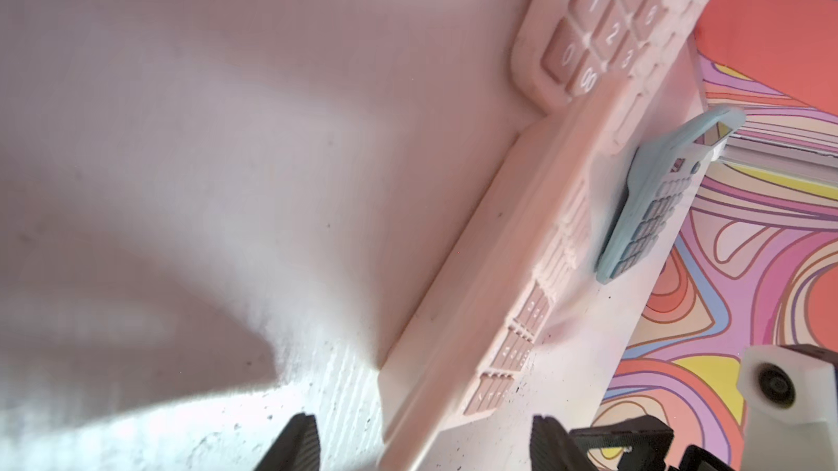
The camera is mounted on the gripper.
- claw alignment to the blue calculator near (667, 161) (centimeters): 14.9 to the right, 2.5 up
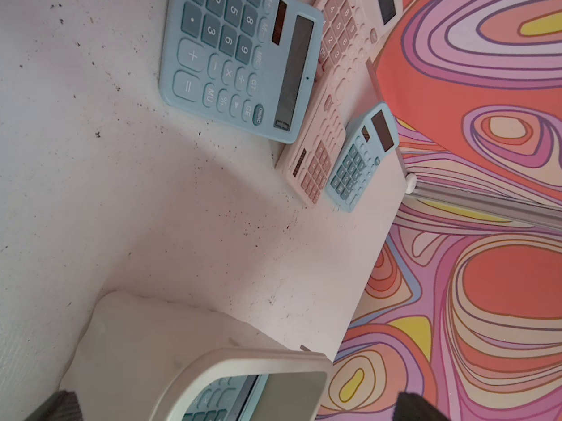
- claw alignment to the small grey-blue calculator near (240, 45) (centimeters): 1.0 to the left, 11.2 up
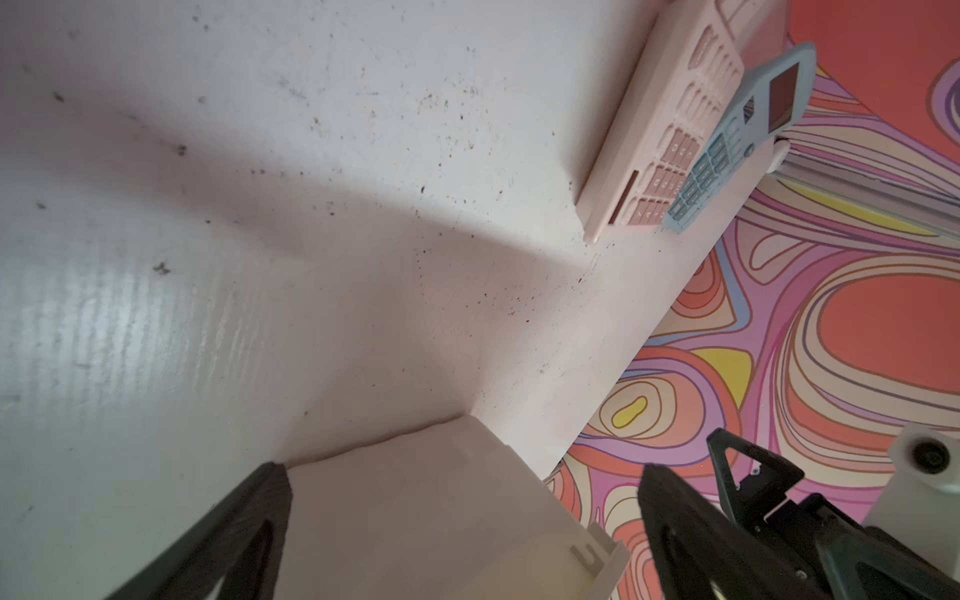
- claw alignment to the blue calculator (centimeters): 24.5 to the right, 9.4 up
